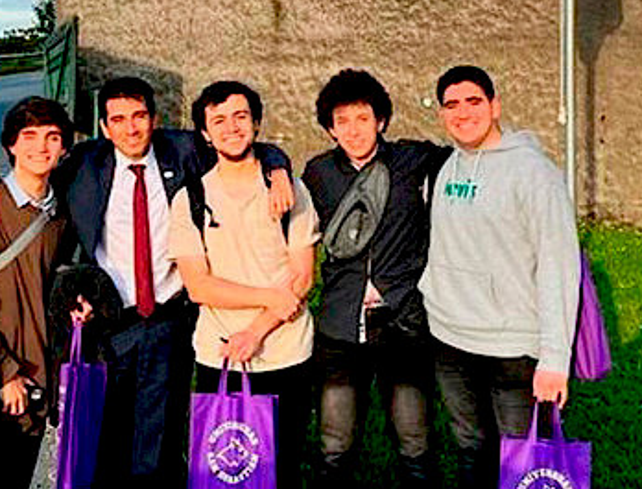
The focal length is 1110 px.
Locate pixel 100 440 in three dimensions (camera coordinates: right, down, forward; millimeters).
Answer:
(-741, 654, 3767)

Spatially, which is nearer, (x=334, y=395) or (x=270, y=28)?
(x=334, y=395)

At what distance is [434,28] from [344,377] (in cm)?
707

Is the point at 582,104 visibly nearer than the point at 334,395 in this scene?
No

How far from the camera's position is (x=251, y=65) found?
1080cm

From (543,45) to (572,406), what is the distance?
506 centimetres

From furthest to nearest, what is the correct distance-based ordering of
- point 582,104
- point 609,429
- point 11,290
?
point 582,104, point 609,429, point 11,290

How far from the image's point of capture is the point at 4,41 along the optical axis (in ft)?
93.3

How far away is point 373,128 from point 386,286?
21.0 inches

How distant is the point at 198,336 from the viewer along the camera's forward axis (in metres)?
3.80

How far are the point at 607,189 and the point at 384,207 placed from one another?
6907 millimetres

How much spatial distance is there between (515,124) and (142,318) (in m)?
7.05

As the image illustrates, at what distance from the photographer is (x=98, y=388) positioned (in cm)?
366

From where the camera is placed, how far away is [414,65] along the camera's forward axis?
10.4 metres

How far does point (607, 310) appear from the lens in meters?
7.74

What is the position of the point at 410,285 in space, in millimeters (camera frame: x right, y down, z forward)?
(299, 134, 3745)

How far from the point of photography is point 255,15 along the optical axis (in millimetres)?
10652

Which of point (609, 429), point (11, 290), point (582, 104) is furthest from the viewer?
point (582, 104)

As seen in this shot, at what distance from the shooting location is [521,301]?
11.8 feet

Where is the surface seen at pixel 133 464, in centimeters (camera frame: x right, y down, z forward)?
(-64, 74, 382)

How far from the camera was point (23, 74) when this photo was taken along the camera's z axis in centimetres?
2603

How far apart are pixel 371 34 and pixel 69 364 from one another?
24.3 feet
